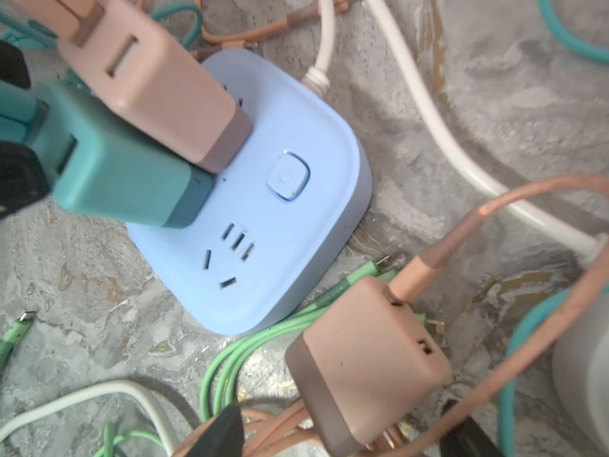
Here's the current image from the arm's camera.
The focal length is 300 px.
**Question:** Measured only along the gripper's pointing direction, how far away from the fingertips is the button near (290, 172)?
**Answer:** approximately 57 millimeters

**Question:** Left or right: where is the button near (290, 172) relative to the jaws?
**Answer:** left

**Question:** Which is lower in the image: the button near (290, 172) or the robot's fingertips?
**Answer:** the robot's fingertips

